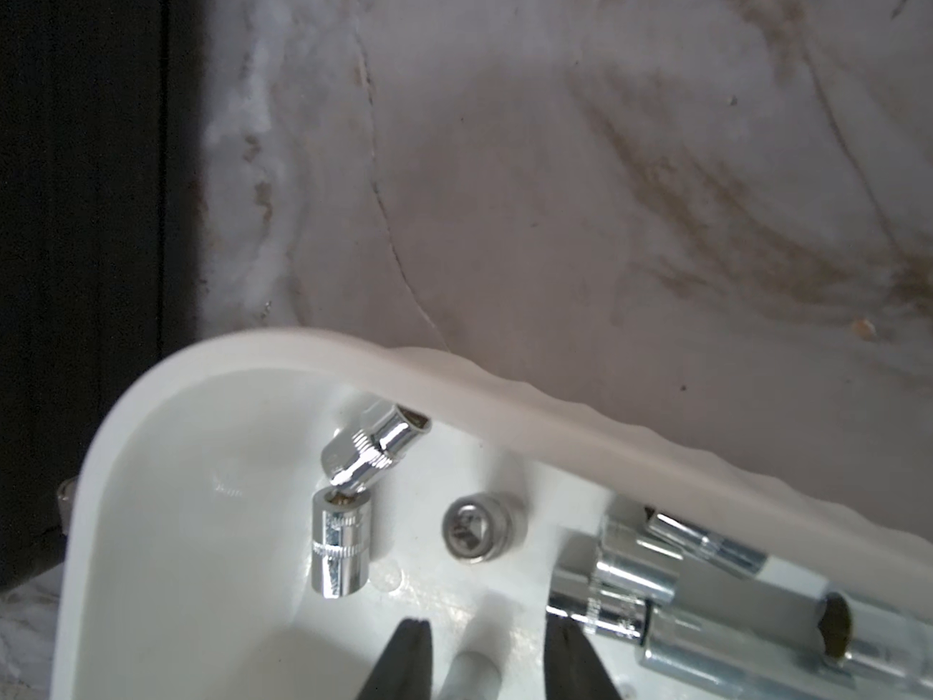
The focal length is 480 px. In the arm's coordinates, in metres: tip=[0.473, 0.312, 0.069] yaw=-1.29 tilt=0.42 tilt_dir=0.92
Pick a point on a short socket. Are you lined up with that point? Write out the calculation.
Short socket: pixel (339, 562)
Spot straight below the gripper: (532, 539)
Error right in the picture ≈ -0.054 m
Error up in the picture ≈ -0.006 m
Picture right, in the arm's axes = (cos(yaw), sin(yaw)) = (cos(-1.29), sin(-1.29)) = (0.277, -0.961)
Picture up, in the arm's axes = (-sin(yaw), cos(yaw)) = (0.961, 0.277)
Move = error right × picture right + error up × picture up = -0.054 × (0.277, -0.961) + (-0.006) × (0.961, 0.277) = (-0.021, 0.050) m
Goal = tip + move = (0.473, 0.312) + (-0.021, 0.050) = (0.452, 0.362) m
Distance to move = √((-0.021)² + 0.050²) = 0.054 m
Lined up (within 0.02 m)? 0.054 ≥ 0.02, so no
